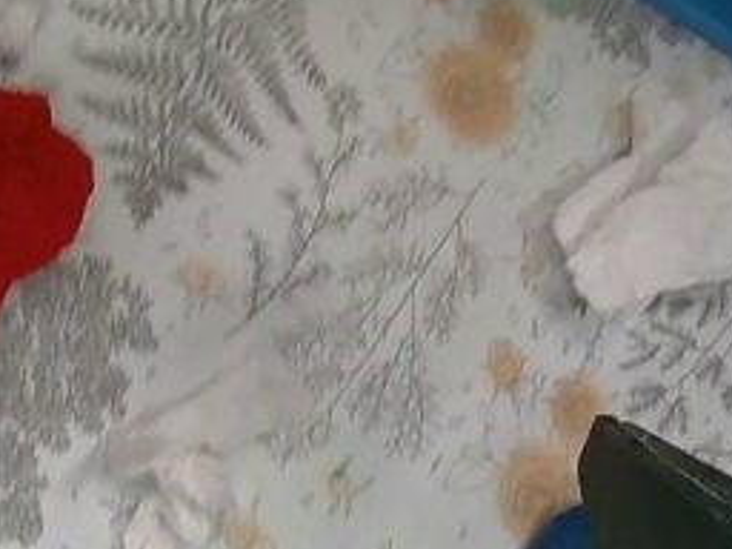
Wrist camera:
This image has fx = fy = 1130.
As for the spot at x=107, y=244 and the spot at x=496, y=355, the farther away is the spot at x=496, y=355.
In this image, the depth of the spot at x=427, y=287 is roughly 18 inches.
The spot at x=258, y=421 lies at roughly 16 inches from the camera.
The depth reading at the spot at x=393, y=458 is 17 inches.
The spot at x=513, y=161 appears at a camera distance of 19 inches.
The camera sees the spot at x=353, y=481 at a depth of 16 inches.
